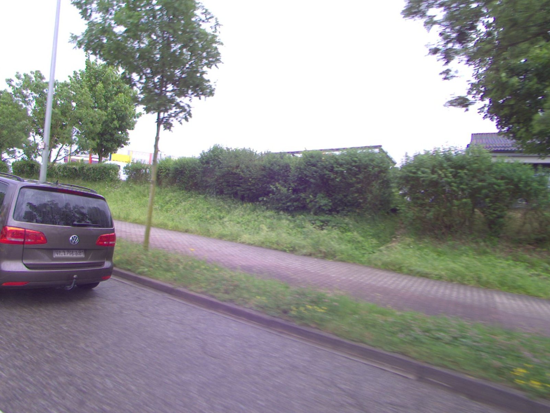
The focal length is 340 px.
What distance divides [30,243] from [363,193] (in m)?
12.9

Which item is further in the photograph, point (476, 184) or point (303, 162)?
point (303, 162)

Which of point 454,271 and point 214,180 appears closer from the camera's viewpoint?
point 454,271

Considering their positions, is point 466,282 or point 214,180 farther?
point 214,180

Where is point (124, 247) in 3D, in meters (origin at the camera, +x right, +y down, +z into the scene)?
(-2.14, 0.56, 4.72)

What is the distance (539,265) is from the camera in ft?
36.1

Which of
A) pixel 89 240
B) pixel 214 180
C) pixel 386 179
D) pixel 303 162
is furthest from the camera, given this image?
pixel 214 180

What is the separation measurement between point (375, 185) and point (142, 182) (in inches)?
642

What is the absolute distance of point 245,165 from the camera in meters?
17.1

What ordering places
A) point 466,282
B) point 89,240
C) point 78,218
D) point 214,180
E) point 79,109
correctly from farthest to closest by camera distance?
point 79,109 > point 214,180 > point 466,282 > point 78,218 > point 89,240

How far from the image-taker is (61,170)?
2820 centimetres

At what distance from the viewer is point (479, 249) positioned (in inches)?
481

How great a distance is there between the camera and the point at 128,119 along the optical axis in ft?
93.5

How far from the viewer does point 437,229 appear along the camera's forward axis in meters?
13.5

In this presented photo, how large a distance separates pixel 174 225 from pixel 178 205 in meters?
4.24

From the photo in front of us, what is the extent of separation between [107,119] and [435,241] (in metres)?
25.3

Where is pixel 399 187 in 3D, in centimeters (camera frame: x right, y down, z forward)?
(486, -71, 1359)

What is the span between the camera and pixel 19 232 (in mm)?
3689

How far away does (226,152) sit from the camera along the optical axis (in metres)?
17.3

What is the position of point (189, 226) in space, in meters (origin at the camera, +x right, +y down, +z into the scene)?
(-3.77, 0.87, 14.73)

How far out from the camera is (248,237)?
1296cm

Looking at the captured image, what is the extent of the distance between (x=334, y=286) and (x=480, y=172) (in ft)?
25.9

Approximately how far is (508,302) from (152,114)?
8.75 metres
